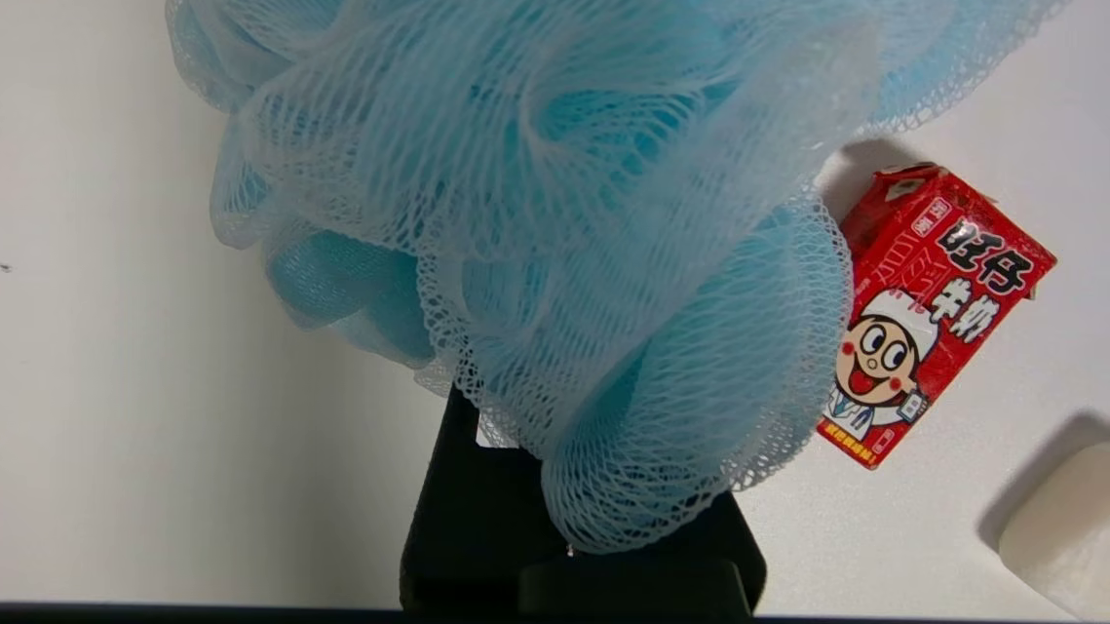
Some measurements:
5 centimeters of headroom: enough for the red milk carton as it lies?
Yes.

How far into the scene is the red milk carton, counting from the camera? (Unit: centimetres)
19.5 centimeters.

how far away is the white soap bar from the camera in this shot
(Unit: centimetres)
23.0 centimeters.

